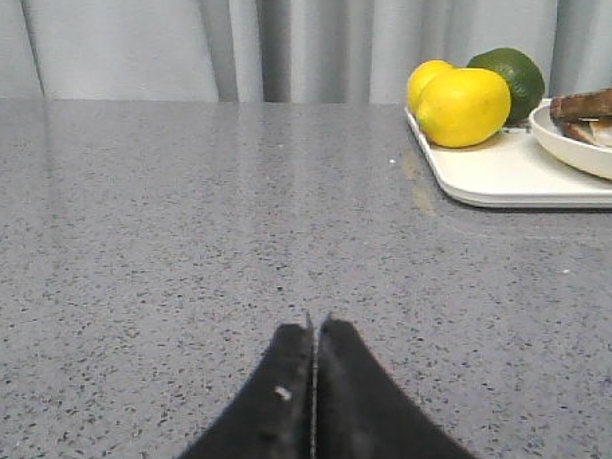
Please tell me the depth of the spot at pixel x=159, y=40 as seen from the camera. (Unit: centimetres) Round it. Looks like 69 cm.
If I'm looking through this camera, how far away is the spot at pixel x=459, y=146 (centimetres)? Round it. It's roughly 53 cm from the lens.
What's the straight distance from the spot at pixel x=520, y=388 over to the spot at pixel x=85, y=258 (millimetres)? My estimate is 231 mm.
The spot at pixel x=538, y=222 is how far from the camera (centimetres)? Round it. It's about 40 cm away.
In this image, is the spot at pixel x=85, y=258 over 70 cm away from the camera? no
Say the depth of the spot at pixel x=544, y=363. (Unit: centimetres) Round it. 26 cm.
